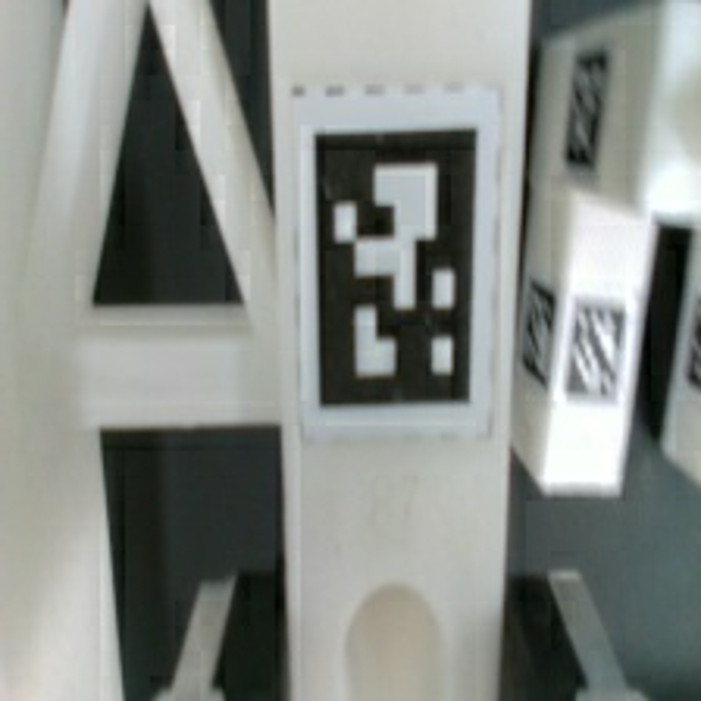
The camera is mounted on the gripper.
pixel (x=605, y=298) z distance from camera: 16.9 centimetres
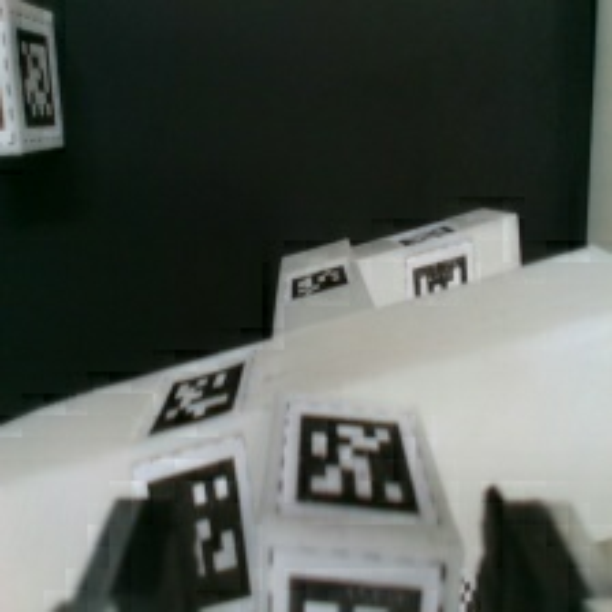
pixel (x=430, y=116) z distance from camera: 18.3 centimetres
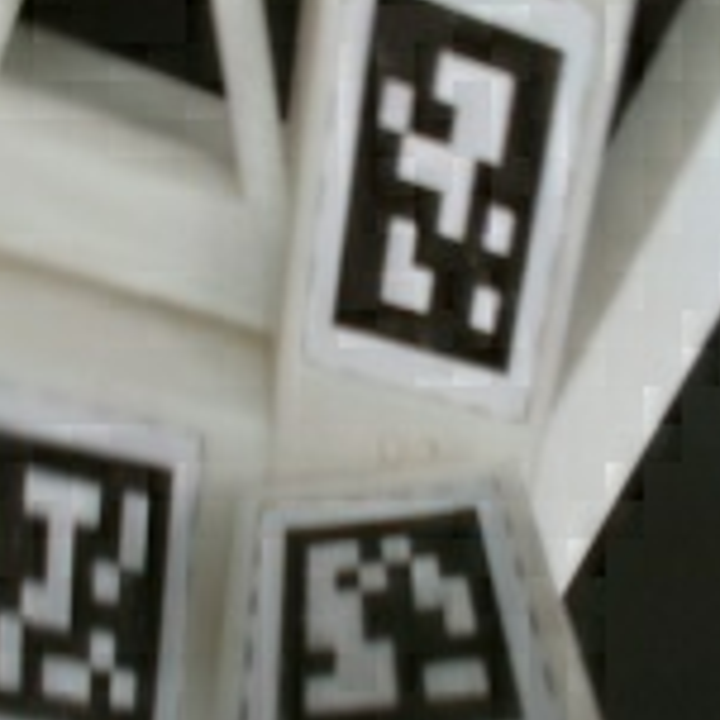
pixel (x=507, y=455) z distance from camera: 11.4 centimetres
